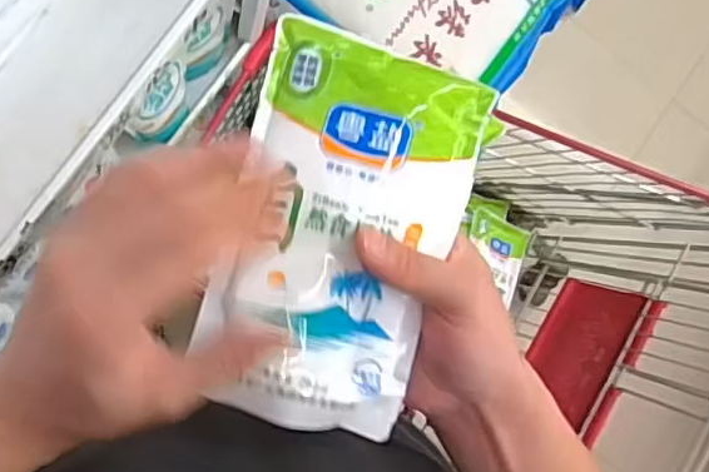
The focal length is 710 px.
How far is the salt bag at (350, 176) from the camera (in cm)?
35.1
